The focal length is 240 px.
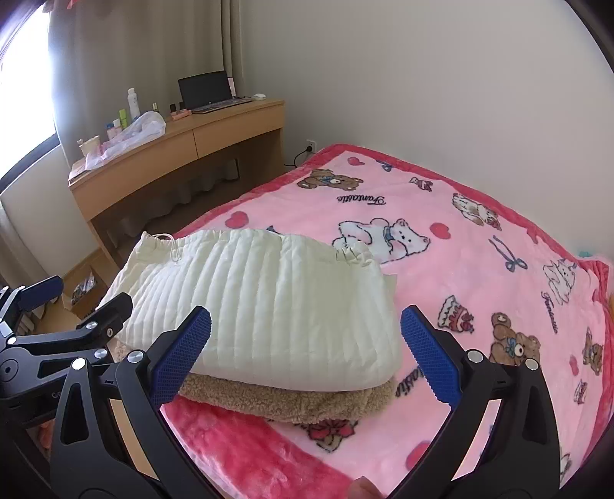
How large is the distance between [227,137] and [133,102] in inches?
34.38

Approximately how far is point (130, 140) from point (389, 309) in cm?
112.2

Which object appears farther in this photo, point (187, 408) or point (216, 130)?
point (216, 130)

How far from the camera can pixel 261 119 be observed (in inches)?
45.35

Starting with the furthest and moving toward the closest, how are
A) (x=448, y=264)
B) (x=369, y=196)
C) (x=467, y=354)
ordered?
(x=369, y=196)
(x=448, y=264)
(x=467, y=354)

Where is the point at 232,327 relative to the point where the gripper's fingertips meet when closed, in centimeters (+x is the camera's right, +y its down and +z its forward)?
(-9.5, 7.5, 16.2)

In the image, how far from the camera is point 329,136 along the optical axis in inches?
57.63

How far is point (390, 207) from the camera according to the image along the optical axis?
762mm

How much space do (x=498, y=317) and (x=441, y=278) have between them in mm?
208

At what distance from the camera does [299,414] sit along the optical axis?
0.297m

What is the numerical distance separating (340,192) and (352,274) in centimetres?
51.6

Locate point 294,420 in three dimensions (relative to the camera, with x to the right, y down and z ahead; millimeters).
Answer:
(-15, 280, 297)

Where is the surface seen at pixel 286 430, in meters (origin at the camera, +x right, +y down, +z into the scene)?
(-0.029, 0.324, 0.313)

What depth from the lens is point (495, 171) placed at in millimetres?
839

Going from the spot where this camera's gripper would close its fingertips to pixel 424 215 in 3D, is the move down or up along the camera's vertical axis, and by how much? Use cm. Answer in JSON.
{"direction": "up", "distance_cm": 13.4}

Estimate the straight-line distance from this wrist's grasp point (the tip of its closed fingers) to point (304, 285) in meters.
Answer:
0.208

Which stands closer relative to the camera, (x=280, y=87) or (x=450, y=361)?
(x=450, y=361)

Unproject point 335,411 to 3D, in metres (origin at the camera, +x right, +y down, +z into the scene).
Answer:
(0.051, 0.261, 0.298)

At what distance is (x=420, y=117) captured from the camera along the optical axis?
38.99 inches

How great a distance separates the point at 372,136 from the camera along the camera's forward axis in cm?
125.0

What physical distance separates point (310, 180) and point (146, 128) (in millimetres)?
785

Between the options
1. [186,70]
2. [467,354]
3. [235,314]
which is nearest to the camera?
[467,354]

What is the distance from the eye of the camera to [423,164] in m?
1.120

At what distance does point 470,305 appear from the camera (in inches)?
18.67

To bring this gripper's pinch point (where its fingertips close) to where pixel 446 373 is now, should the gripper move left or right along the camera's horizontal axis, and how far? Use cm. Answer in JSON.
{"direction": "right", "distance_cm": 5.6}

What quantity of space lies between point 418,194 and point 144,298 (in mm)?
916

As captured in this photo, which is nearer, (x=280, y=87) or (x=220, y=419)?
(x=220, y=419)
